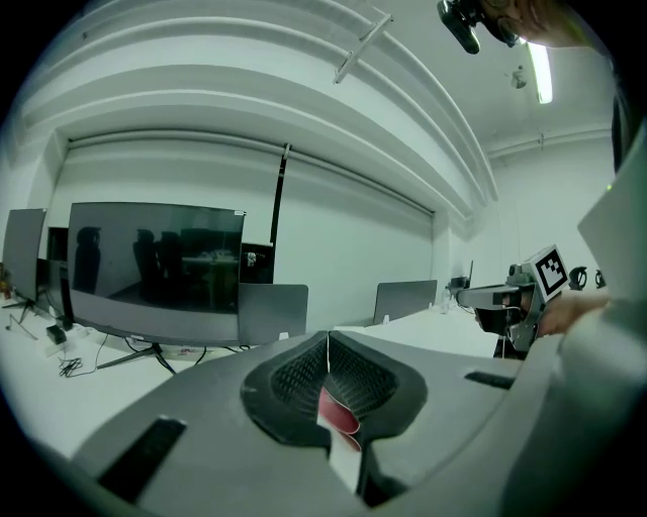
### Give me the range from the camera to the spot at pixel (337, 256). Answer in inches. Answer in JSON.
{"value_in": 39.5}

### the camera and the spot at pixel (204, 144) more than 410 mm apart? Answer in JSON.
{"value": true}

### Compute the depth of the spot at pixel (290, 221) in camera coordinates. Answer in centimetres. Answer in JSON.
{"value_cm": 85.8}

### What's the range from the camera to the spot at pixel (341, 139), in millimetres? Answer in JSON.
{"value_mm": 767}

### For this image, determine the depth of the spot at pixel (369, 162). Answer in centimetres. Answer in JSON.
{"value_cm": 91.8}

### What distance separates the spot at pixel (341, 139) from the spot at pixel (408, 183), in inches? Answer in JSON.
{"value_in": 27.5}

